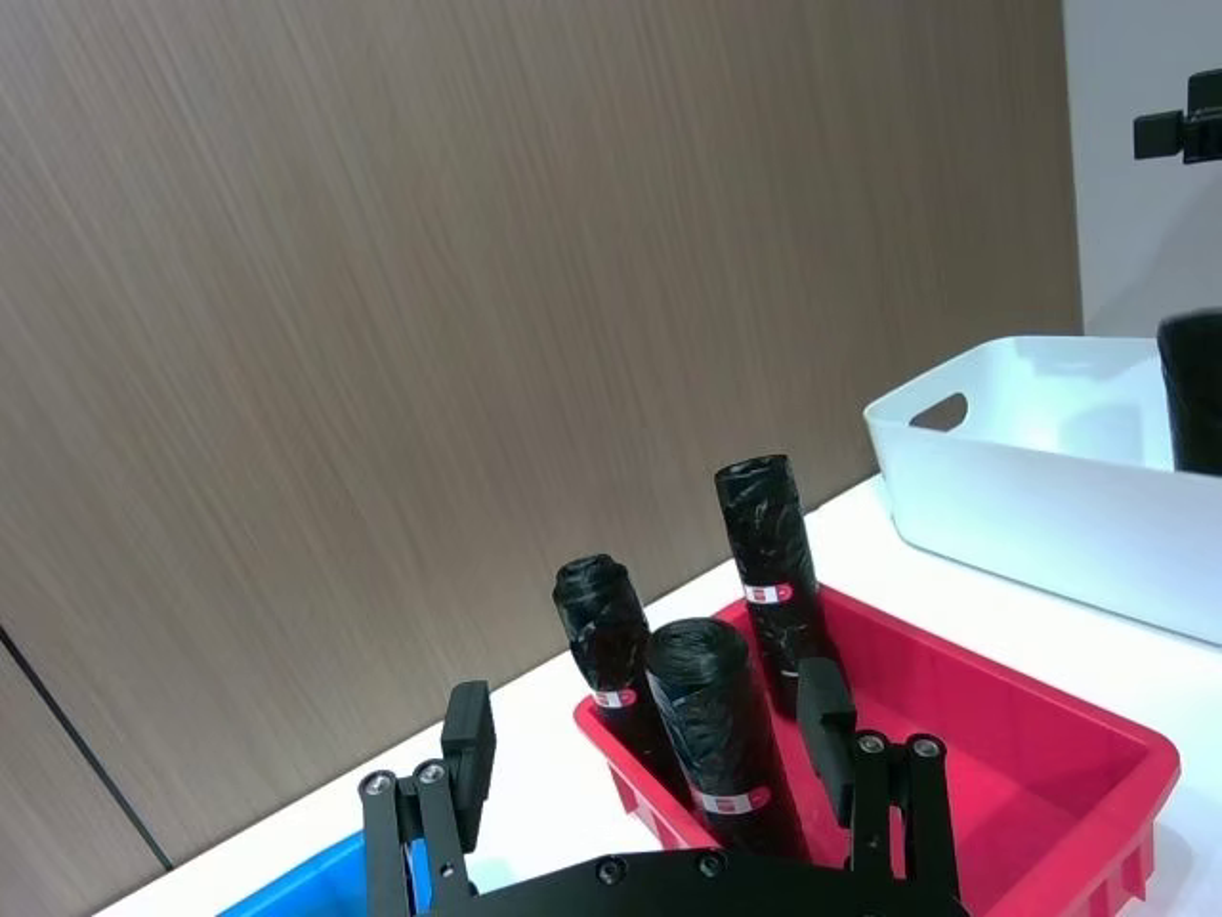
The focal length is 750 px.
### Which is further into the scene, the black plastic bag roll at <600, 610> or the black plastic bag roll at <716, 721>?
the black plastic bag roll at <600, 610>

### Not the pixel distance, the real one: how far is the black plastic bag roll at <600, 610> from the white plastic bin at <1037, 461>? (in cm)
28.8 cm

